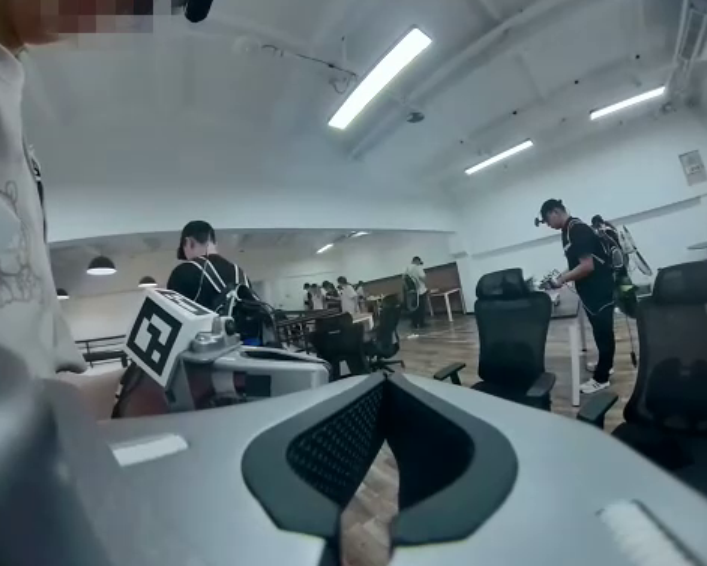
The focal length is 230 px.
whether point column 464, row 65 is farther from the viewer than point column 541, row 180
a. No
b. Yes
a.
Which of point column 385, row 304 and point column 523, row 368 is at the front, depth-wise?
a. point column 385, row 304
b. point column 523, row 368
b.
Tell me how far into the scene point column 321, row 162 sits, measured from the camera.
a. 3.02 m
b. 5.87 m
a.
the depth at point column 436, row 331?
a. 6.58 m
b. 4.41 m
b.
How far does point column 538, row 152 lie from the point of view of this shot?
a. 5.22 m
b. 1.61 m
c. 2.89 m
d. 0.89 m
c.
